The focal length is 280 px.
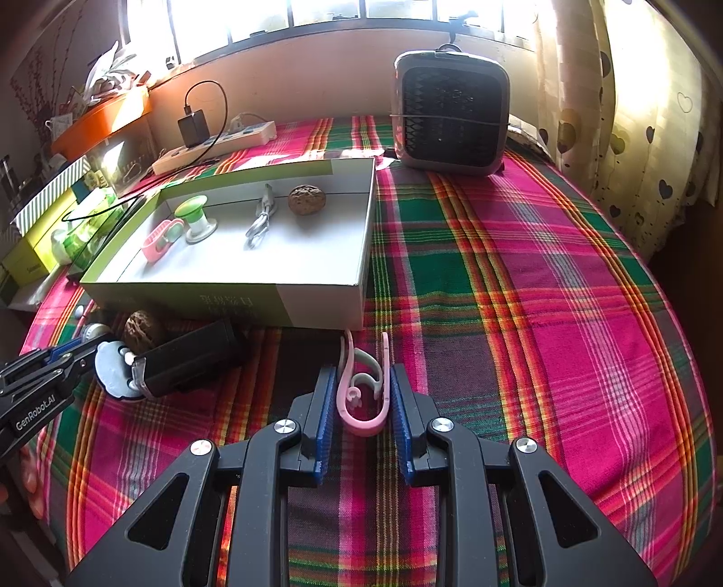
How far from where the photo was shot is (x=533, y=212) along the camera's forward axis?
0.21 m

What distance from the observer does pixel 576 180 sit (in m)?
0.29

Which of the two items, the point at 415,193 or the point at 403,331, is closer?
the point at 403,331

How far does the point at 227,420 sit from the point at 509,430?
0.443ft

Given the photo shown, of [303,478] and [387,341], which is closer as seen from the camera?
[303,478]

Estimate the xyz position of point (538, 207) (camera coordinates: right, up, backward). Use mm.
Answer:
(176, 93, -220)

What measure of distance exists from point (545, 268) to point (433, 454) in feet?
0.54

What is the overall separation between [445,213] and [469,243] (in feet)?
0.14

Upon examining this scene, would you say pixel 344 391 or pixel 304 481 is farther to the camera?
pixel 344 391

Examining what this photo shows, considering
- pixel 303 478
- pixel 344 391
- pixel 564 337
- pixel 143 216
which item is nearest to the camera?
pixel 303 478

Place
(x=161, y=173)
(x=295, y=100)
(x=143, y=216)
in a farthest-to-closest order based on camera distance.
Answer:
(x=295, y=100), (x=161, y=173), (x=143, y=216)

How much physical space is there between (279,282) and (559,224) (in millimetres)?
246

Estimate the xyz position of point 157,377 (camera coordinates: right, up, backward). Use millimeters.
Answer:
(-101, -37, -108)

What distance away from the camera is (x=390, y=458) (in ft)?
0.34

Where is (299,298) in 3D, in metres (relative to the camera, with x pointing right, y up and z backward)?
(-0.028, 0.002, -0.128)

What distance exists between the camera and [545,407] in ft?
0.36

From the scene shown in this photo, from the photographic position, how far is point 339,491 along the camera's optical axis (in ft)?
0.32

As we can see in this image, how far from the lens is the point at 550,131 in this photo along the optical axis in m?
0.32

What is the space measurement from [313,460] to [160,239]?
0.23 metres

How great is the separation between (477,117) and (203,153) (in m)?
0.42

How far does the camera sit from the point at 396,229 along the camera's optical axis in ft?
0.66

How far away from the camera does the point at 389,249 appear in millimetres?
187

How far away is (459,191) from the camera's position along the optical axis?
235mm
